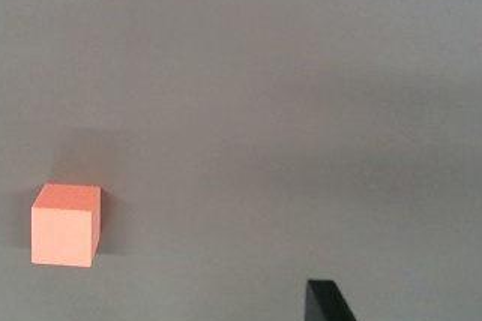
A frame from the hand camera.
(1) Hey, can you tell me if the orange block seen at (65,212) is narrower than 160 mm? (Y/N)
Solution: Y.
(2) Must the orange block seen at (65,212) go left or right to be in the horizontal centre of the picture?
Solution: Right.
